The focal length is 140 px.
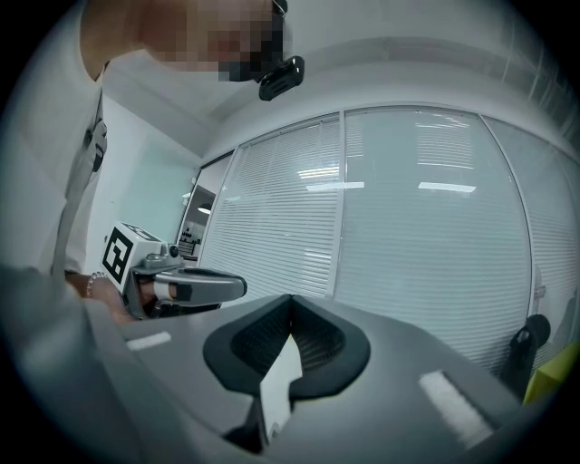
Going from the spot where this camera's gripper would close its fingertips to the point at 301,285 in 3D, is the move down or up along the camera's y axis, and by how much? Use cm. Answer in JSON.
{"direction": "down", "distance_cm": 21.5}

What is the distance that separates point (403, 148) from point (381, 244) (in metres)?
0.561

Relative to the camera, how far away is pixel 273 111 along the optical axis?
1269 mm

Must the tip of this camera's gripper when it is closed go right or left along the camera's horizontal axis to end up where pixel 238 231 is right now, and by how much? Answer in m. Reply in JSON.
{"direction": "left", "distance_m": 0.359}

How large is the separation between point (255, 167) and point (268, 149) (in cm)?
20.2

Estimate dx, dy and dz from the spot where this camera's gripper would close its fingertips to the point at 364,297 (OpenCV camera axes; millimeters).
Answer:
(303, 226, 373)

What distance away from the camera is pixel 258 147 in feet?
3.817

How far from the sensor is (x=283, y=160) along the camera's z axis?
938 mm

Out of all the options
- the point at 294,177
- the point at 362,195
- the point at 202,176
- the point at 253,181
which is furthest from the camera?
the point at 202,176

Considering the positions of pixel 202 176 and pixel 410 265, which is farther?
pixel 202 176

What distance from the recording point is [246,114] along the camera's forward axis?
1624 millimetres

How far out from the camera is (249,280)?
0.752m

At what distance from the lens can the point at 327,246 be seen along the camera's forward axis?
613 millimetres

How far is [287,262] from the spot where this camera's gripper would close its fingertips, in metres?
0.584

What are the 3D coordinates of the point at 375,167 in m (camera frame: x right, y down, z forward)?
(0.438, -0.320, 0.611)

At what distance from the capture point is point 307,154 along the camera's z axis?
847 millimetres

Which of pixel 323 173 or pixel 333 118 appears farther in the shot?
pixel 333 118

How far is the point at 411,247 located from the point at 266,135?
139.0 cm

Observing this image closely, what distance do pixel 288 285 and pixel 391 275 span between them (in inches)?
17.98

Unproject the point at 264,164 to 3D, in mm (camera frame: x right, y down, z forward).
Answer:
(-218, -513, 1024)

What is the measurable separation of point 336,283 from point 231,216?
0.870 metres

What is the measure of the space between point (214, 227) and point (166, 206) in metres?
1.141

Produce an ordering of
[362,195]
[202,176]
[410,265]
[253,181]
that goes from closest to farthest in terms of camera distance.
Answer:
1. [410,265]
2. [362,195]
3. [253,181]
4. [202,176]

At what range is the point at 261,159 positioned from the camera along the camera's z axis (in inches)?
42.17

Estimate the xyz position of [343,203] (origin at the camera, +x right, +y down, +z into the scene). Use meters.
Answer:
(0.256, -0.123, 0.638)

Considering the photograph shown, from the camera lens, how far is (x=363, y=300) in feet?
1.569

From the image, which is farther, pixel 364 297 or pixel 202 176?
pixel 202 176
